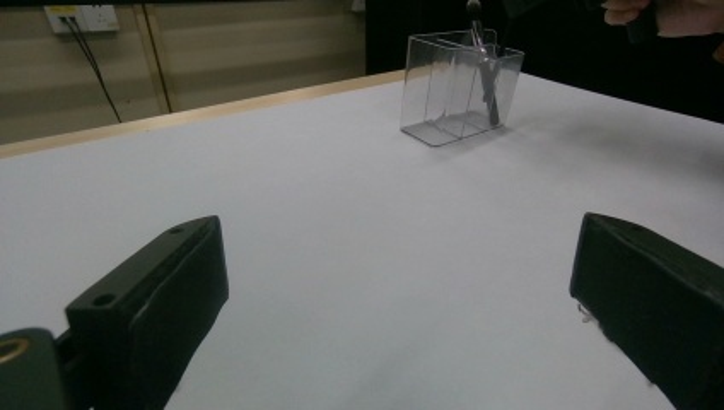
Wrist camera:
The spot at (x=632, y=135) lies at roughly 44.5 cm from the camera.
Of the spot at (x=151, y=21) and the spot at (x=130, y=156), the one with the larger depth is the spot at (x=151, y=21).
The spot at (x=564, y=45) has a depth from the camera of 88.4 cm.
